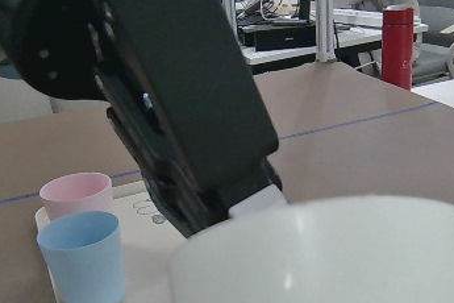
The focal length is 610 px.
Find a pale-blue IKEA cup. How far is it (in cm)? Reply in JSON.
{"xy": [91, 278], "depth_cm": 57.0}
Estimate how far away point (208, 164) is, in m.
0.20
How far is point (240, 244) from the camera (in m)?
0.14
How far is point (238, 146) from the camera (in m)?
0.20
